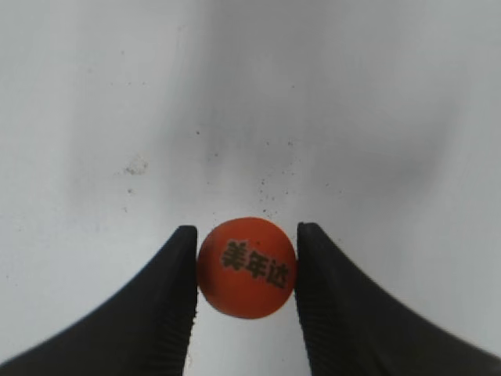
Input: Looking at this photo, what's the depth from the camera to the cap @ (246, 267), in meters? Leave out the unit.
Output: 0.104
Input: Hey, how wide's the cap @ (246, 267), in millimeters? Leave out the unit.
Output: 28
